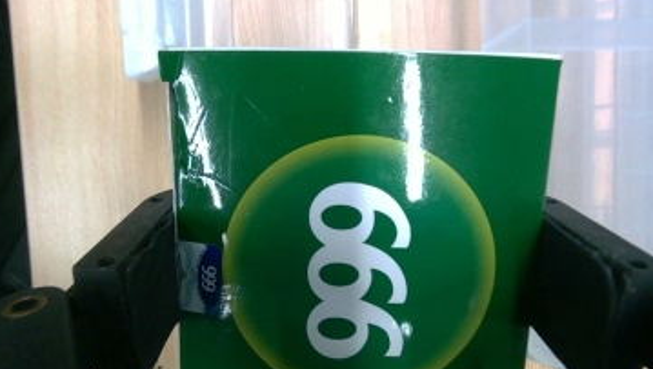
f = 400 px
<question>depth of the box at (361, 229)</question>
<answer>7.8 centimeters</answer>
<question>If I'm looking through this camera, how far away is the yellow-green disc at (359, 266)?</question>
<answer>7.9 centimeters</answer>
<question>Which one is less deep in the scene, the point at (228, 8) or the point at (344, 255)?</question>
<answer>the point at (344, 255)</answer>
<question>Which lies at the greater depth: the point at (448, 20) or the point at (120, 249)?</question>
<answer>the point at (448, 20)</answer>
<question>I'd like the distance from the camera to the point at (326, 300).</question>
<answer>8.0 centimeters</answer>
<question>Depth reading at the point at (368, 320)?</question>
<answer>8.1 centimeters</answer>
